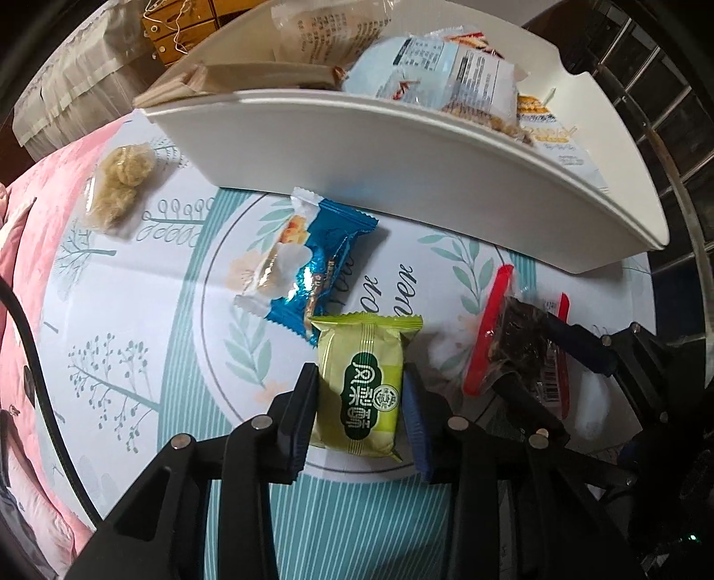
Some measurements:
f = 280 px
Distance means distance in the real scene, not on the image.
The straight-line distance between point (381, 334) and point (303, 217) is 71 mm.
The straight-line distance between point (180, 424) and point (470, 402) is 177 mm.
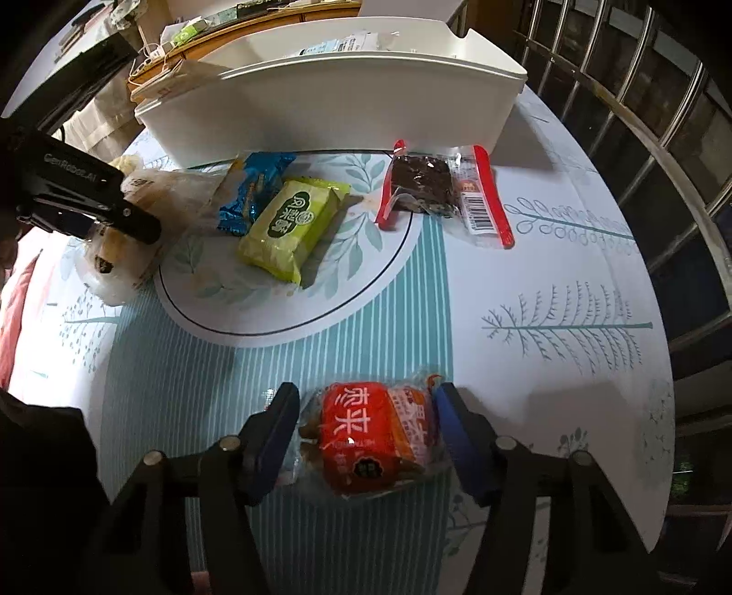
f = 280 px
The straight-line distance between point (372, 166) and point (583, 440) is 238 mm.
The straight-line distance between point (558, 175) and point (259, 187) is 258 mm.
